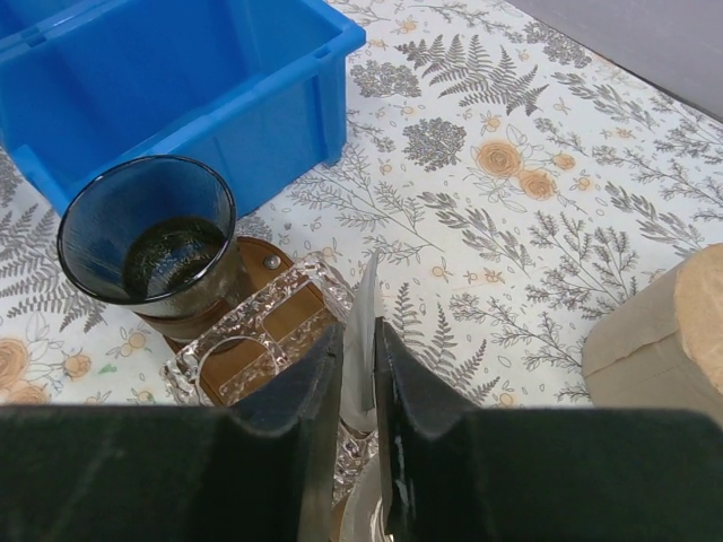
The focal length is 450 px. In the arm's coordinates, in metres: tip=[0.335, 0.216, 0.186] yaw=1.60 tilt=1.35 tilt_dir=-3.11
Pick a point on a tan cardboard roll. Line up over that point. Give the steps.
Tan cardboard roll: at (653, 352)
Spot straight below the gripper: (357, 333)
Offset right in the picture ≈ 0.156 m
Offset up in the picture ≈ 0.020 m (measured parallel to the ground, though from here the point appears below the landing spot)
Picture right, in the arm's axes = (cos(yaw), sin(yaw)) = (cos(1.60), sin(1.60)) = (-0.029, 1.000)
Picture up, in the arm's axes = (-sin(yaw), cos(yaw)) = (-1.000, -0.029)
Move = offset right · picture right + offset up · picture up = 0.156 · (-0.029, 1.000) + 0.020 · (-1.000, -0.029) = (-0.025, 0.155) m
Target = tip + move = (0.335, 0.216) + (-0.025, 0.155) = (0.310, 0.371) m
Distance to move = √((-0.025)² + 0.155²) = 0.157 m
Lined up before moving (within 0.02 m)? 0.157 ≥ 0.02, so no
